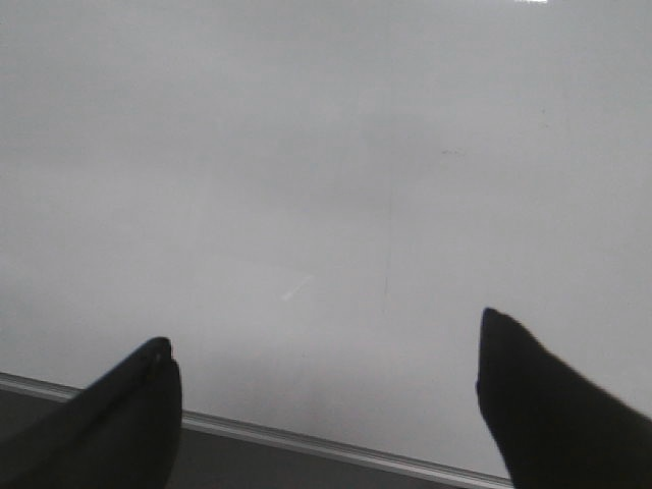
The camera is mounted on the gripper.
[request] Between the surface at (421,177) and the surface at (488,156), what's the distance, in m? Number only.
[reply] 0.040
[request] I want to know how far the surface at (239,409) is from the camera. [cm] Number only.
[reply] 40.0
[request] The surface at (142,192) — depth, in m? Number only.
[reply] 0.331
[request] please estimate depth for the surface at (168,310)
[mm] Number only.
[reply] 368
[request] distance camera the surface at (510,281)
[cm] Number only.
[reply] 32.1
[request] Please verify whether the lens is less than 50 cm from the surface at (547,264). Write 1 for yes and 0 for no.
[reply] 1
